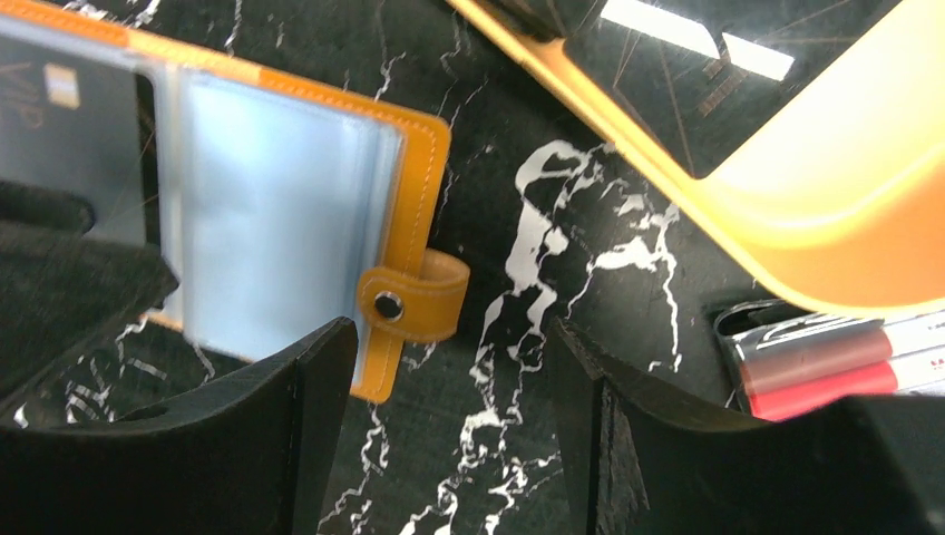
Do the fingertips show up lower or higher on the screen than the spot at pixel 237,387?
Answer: In the 2D image, the fingertips appear higher than the spot at pixel 237,387.
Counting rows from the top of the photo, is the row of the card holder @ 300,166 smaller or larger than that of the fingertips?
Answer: The row number is smaller for the card holder @ 300,166.
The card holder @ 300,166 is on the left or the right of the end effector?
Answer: I'm going with left.
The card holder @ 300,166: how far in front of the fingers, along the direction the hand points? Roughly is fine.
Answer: 0.04 metres in the pointing direction.
